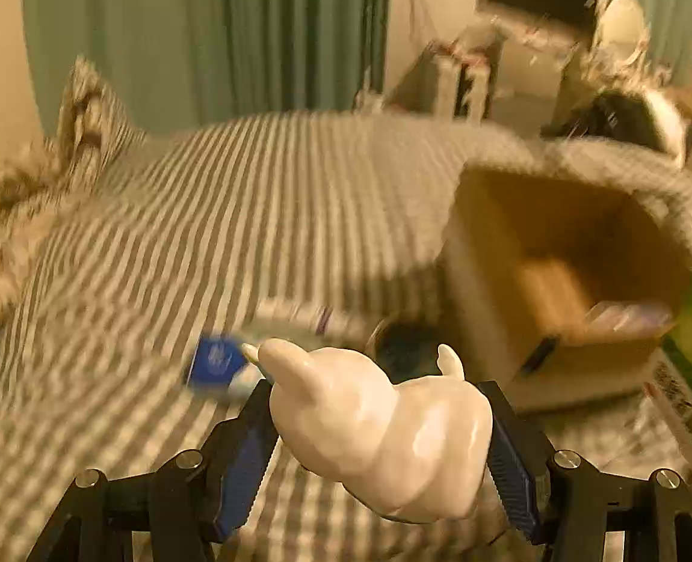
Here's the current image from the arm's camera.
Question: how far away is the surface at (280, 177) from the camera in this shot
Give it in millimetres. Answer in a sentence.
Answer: The camera is separated from the surface at (280, 177) by 498 mm.

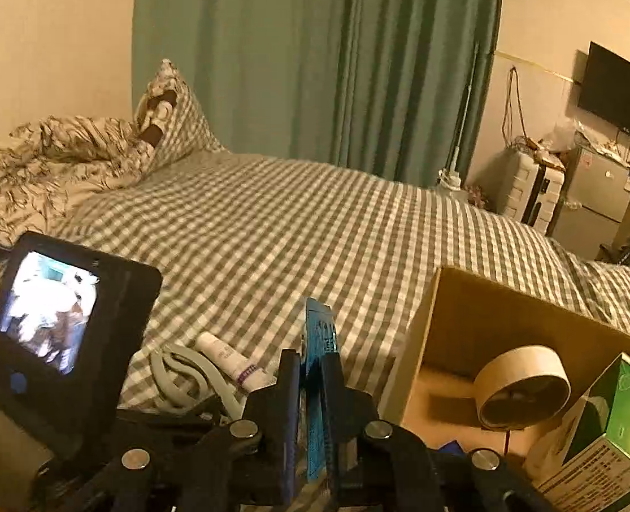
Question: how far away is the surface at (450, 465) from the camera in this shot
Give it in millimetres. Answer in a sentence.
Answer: The camera is separated from the surface at (450, 465) by 64 mm.

